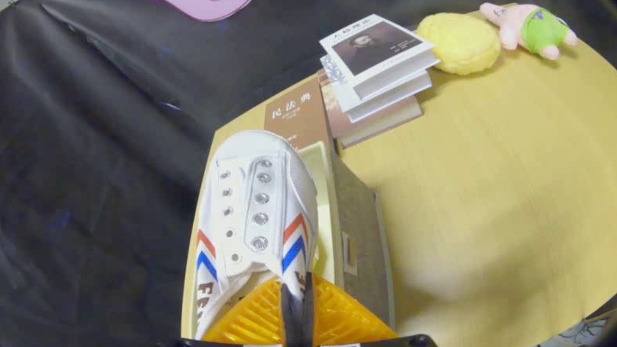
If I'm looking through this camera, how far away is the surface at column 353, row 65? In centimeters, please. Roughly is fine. 42 cm
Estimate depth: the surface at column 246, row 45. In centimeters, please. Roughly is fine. 72 cm
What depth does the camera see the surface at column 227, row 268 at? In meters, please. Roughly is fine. 0.13 m
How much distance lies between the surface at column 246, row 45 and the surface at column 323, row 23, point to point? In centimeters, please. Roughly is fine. 26 cm
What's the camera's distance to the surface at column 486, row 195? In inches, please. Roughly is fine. 12 in
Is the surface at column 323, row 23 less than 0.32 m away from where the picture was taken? Nope
